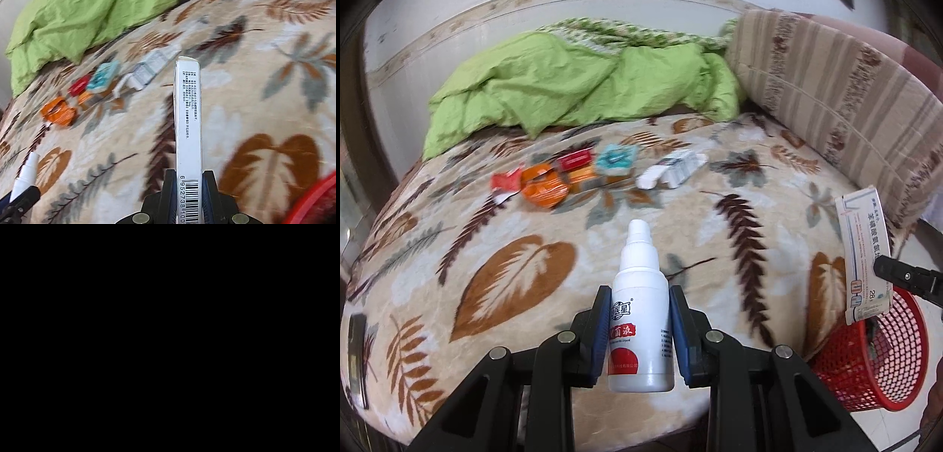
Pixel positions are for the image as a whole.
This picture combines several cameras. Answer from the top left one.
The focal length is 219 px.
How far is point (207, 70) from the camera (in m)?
0.34
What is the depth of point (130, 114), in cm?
35.2
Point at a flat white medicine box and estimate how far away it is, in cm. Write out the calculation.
Position in the image: (188, 122)
Endpoints: (175, 156), (201, 156)
Apparent size = 201 − 175 = 26 px
True size ≈ 1.3 cm
Distance = focal length × true size ÷ apparent size = 219 × 1.3 ÷ 26 = 10.9 cm
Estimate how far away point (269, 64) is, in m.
0.29
